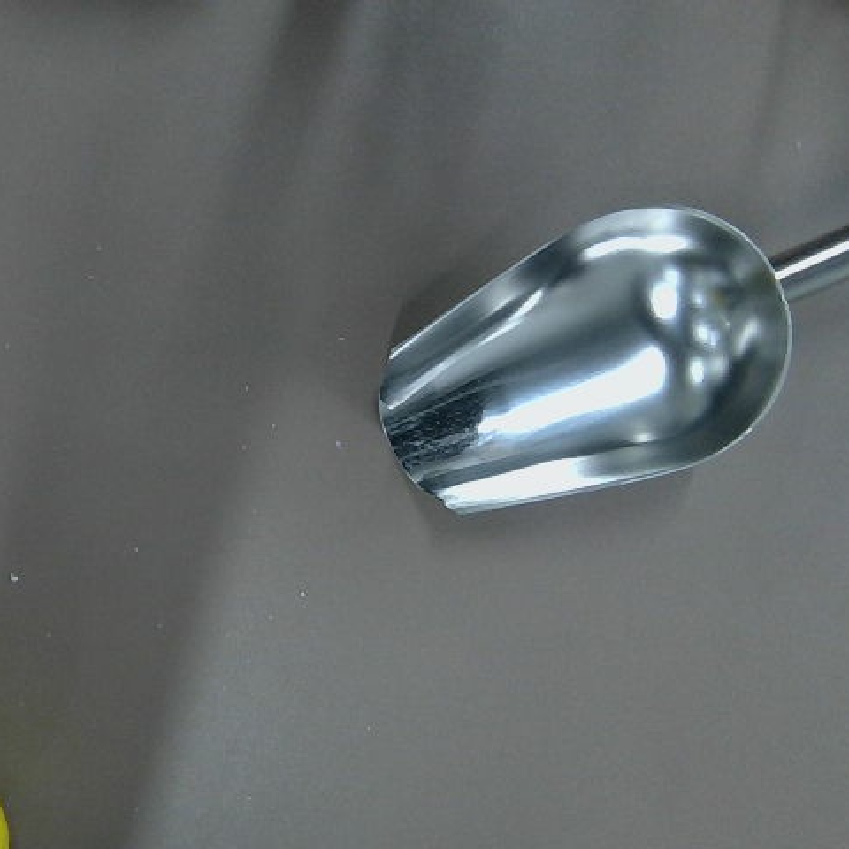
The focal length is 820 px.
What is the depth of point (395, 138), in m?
0.33
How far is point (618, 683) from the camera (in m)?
0.33
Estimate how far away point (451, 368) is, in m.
0.32
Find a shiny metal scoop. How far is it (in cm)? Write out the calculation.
Pixel: (593, 363)
Opposite edges: (379, 396), (790, 314)
Size in pixels = sqrt((790 - 379)^2 + (396 - 314)^2) = 419 px
Actual size ≈ 15.1 cm
Distance = focal length * actual size / size in pixels = 820 * 15.1 / 419 = 29.6 cm
